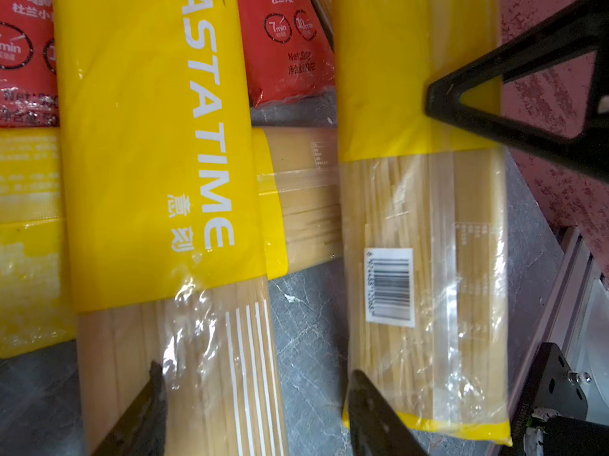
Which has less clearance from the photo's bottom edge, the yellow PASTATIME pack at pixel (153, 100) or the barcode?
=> the barcode
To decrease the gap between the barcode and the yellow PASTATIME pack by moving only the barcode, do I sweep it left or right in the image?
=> left
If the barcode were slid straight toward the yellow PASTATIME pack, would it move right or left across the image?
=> left
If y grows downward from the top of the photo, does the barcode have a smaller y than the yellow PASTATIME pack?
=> no
